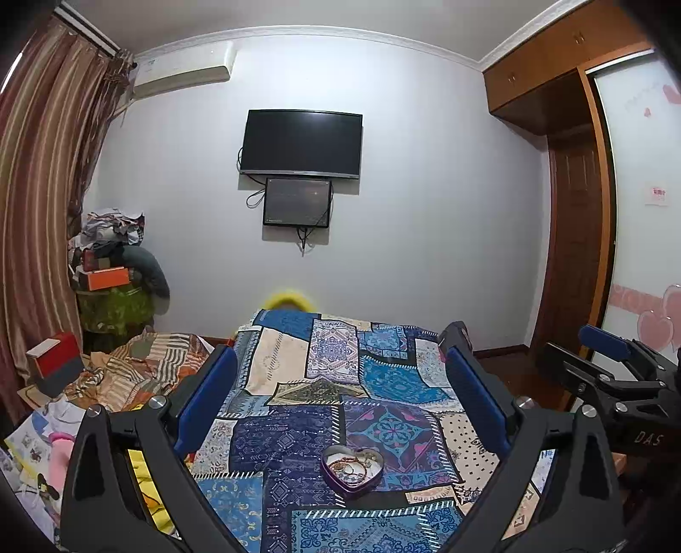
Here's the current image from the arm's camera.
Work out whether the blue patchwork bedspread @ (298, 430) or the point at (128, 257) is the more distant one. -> point at (128, 257)
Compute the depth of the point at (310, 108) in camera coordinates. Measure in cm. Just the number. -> 147.4
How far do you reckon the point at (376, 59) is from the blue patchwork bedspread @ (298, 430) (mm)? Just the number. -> 2166
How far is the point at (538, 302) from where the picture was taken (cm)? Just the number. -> 184.8
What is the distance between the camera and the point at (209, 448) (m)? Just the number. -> 0.377
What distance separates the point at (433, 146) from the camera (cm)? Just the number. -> 160.3
